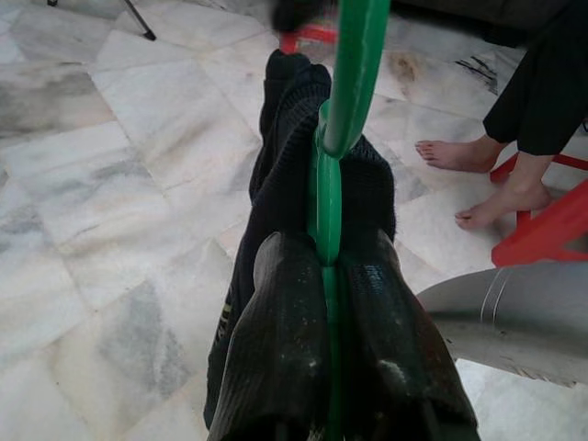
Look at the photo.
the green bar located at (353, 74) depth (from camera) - 2 in
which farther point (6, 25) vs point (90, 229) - point (6, 25)
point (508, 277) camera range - 13 in
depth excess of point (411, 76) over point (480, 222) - 13 in
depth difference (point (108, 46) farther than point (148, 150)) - 6 in
